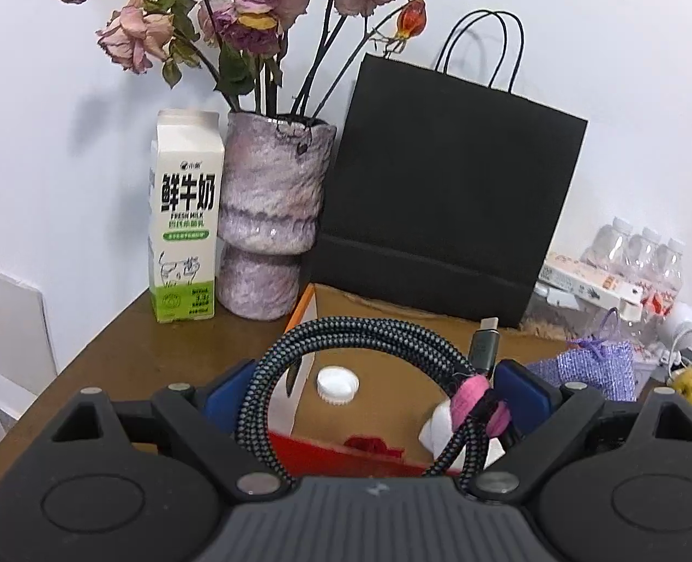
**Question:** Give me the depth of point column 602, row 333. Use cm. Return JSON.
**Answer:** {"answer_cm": 49.4}

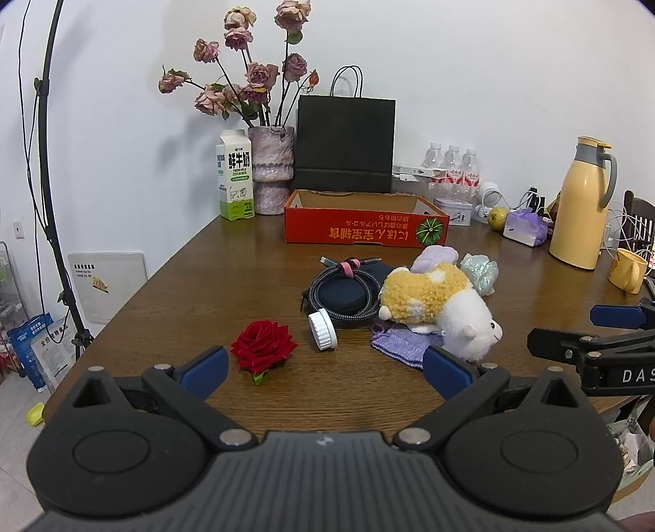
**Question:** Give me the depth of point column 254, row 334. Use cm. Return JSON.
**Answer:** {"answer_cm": 26.5}

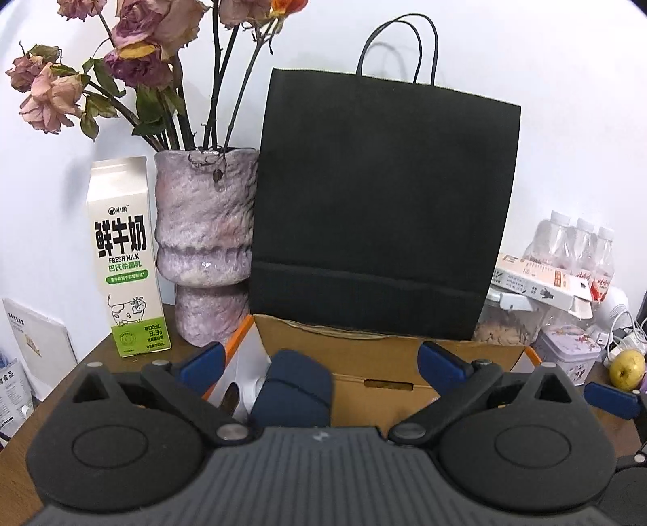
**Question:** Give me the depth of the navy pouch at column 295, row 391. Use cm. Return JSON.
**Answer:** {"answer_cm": 25.8}

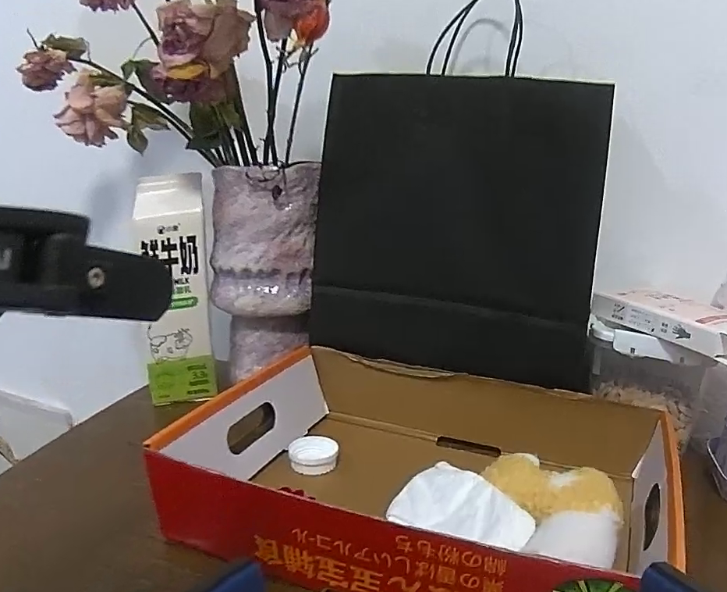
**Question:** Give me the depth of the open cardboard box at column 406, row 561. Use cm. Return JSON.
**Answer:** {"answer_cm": 27.2}

